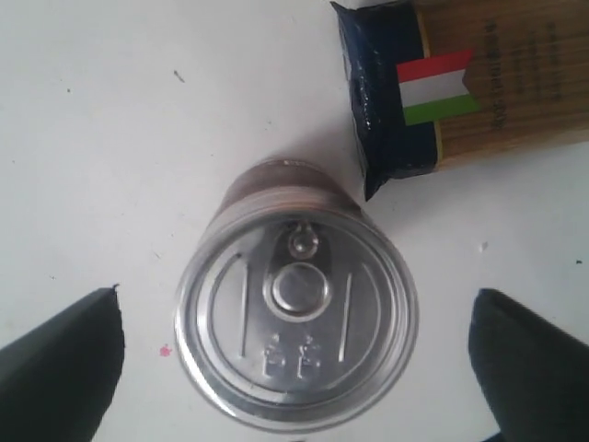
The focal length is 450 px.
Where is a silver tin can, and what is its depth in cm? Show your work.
Position in the image: (297, 313)
Edges: (238, 420), (357, 205)
Size in the image = √((357 - 238)² + (420 - 205)²) = 246 px
True size ≈ 7.7 cm
Depth = focal length × true size / size in the image = 450 × 7.7 / 246 = 14.1 cm
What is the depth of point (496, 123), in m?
0.225
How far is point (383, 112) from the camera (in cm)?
22.2
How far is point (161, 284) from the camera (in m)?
0.259
